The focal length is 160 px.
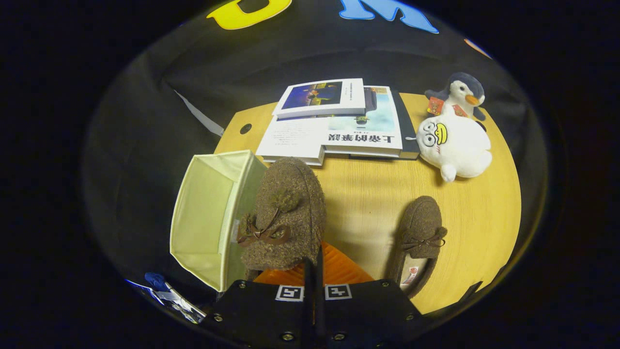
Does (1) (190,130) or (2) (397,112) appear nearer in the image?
(2) (397,112)

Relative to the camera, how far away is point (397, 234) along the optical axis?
0.276 m

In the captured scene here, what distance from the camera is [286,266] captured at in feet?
0.304

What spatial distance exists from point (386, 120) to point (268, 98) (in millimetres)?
558

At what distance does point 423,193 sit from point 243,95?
82.1 centimetres

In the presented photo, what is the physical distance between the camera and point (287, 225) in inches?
4.47

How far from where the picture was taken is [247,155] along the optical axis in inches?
9.15

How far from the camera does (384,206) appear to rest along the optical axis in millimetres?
310

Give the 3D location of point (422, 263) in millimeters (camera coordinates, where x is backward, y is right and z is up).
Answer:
(-212, 208, -182)

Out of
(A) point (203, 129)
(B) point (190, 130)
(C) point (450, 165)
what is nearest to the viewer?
(C) point (450, 165)

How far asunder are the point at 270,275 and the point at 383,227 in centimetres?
27.2

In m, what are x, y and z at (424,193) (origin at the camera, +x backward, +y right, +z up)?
(-0.292, 0.243, -0.032)

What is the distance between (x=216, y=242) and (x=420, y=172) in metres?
0.560

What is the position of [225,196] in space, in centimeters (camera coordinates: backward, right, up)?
(-40.3, -25.5, -5.0)

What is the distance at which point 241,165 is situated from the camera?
298mm

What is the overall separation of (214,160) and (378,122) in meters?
0.372

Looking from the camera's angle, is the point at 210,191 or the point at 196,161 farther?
the point at 210,191

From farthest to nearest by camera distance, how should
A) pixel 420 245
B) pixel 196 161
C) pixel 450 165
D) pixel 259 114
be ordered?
pixel 259 114 > pixel 196 161 > pixel 450 165 > pixel 420 245

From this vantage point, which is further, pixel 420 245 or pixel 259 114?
pixel 259 114

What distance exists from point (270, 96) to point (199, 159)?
485 mm

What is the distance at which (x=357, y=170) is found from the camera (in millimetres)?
363

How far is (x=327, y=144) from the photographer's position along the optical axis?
323mm

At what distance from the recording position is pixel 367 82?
18.28 inches
